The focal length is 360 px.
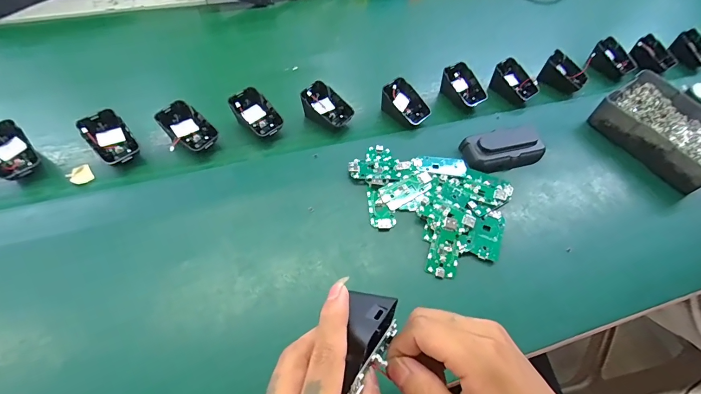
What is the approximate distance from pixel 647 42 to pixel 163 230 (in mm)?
795

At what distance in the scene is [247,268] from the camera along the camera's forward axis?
370 millimetres

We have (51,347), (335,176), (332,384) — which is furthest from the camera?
(335,176)

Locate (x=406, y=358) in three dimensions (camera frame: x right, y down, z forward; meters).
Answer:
(0.036, 0.102, 0.223)

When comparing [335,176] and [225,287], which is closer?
[225,287]

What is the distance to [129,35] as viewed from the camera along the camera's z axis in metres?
0.69

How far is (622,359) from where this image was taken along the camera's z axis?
39.20 inches

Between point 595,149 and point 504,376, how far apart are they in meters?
0.43

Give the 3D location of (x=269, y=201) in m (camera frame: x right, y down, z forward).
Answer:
(-0.094, 0.005, 0.418)

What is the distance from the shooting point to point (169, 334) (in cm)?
33.3

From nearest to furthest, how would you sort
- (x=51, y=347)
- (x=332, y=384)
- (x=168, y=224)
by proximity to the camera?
(x=332, y=384) < (x=51, y=347) < (x=168, y=224)

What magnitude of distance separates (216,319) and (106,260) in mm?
125

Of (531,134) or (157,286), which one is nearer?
(157,286)

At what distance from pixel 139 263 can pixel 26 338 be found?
0.339 feet

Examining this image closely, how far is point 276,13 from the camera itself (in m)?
0.70

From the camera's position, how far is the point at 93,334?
327mm

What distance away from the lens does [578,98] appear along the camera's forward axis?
0.56 meters

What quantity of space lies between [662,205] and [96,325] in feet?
2.13

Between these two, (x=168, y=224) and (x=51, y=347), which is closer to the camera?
(x=51, y=347)

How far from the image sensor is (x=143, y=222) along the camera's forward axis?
38.3 cm

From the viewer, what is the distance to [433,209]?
15.74 inches

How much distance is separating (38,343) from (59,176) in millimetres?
206

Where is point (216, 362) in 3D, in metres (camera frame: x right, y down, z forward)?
(-0.120, 0.148, 0.323)
